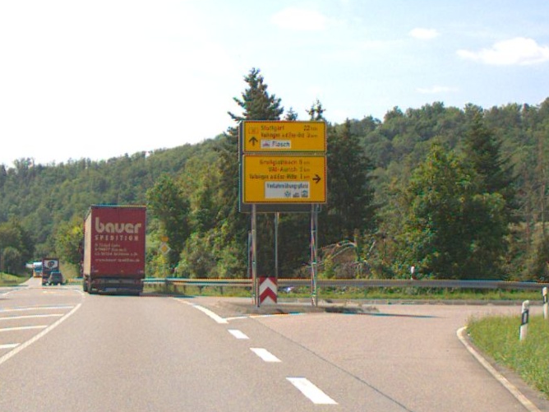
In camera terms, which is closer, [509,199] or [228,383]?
[228,383]

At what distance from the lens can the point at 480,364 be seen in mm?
20303

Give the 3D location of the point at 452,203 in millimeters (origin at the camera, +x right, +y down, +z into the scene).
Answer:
(8655, -112, 65960)

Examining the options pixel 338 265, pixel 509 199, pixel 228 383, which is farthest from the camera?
pixel 509 199

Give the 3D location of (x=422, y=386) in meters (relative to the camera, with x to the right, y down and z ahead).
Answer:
(1.77, 2.08, 16.21)

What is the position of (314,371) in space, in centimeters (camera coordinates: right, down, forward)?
(53, 212, 1786)

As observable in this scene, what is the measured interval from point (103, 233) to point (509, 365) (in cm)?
4120

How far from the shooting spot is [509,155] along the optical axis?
260ft

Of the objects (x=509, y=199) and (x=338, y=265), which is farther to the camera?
(x=509, y=199)

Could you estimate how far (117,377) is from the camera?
643 inches

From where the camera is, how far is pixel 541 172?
238ft

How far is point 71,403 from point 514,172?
219ft

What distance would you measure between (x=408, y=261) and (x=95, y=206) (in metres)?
18.0

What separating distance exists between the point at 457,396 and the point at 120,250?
4577 cm

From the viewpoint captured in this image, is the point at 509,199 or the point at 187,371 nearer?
the point at 187,371

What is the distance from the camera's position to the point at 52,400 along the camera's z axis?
13666mm

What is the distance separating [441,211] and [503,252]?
3.62 m

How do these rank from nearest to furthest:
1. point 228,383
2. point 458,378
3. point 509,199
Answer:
point 228,383
point 458,378
point 509,199

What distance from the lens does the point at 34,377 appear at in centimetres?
1619

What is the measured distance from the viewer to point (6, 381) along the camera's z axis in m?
15.5

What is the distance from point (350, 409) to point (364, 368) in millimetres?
5573

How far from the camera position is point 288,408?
1324 cm

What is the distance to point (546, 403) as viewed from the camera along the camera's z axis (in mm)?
14622
